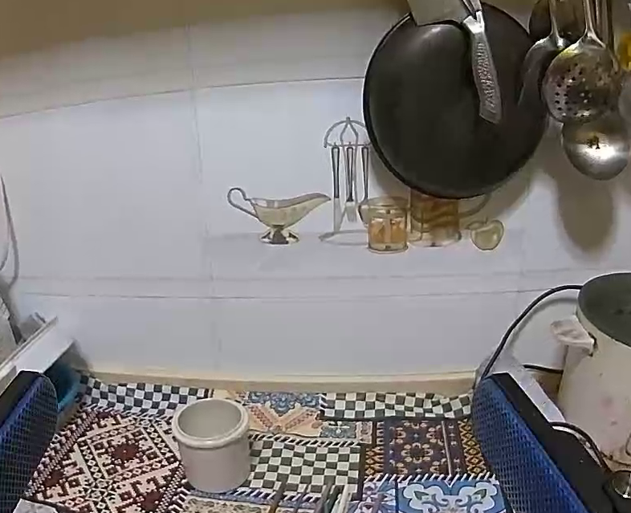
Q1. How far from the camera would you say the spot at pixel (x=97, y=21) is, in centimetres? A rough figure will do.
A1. 56 cm

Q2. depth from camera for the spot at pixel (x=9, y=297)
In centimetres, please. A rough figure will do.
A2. 71 cm

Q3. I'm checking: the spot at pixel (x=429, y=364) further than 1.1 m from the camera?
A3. No

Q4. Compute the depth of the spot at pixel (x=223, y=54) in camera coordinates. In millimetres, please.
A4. 575 mm

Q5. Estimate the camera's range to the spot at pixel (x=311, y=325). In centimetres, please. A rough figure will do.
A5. 69 cm

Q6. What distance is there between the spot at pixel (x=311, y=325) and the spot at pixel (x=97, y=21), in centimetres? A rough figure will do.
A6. 51 cm

